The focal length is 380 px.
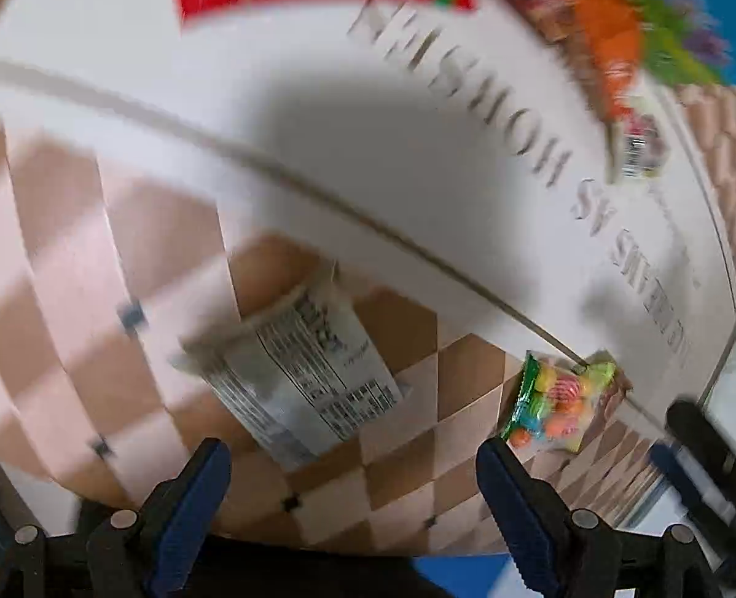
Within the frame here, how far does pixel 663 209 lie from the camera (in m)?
0.241

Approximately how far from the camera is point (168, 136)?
121mm

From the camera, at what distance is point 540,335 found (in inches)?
9.08

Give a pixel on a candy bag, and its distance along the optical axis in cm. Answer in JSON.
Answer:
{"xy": [560, 402], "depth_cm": 24.4}

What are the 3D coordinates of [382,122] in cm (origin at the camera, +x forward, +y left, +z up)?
(15.0, -0.7, 7.6)

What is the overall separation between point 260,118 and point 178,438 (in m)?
0.155

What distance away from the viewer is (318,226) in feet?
0.514

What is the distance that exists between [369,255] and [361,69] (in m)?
0.084

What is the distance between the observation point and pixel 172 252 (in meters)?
0.138

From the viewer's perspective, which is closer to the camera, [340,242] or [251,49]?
[251,49]

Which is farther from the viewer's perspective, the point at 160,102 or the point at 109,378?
the point at 109,378

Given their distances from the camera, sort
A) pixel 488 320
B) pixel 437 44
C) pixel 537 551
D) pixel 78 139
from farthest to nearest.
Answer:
pixel 488 320 > pixel 437 44 > pixel 78 139 > pixel 537 551

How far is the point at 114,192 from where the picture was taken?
12.1 cm

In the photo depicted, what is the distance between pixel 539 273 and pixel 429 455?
0.446 feet

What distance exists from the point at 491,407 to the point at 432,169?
0.522 feet

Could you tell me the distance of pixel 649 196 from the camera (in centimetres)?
22.9

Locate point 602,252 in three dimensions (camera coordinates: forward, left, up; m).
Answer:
(0.228, -0.164, 0.037)

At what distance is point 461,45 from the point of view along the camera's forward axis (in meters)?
0.146

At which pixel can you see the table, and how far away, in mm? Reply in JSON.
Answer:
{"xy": [41, 266], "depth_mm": 116}

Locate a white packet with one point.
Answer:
[297, 378]
